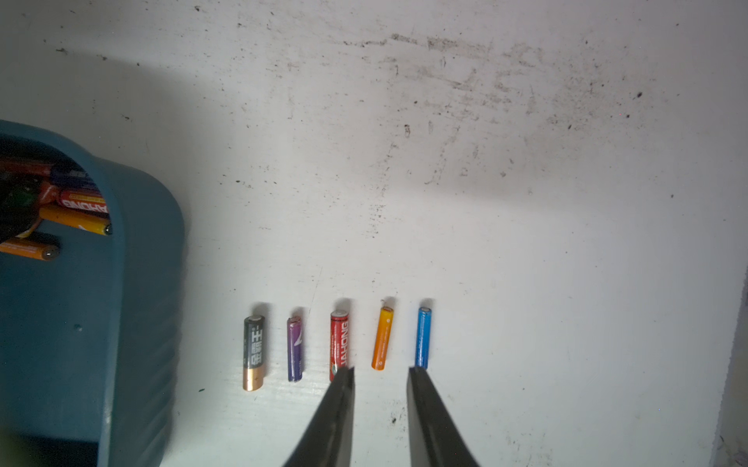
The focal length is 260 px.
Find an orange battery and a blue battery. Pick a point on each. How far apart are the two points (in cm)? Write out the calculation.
Orange battery: pixel (385, 315), depth ~ 19.6 cm
Blue battery: pixel (424, 312), depth ~ 19.9 cm
Offset across the image ~ 3.0 cm
Depth offset = 19.9 - 19.6 = 0.3 cm
Distance = sqrt(offset across the image**2 + depth offset**2) = sqrt(3.0**2 + 0.3**2) = 3.0 cm
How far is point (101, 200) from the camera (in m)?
0.17
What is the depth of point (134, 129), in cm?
18.6
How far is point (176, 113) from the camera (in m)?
0.19
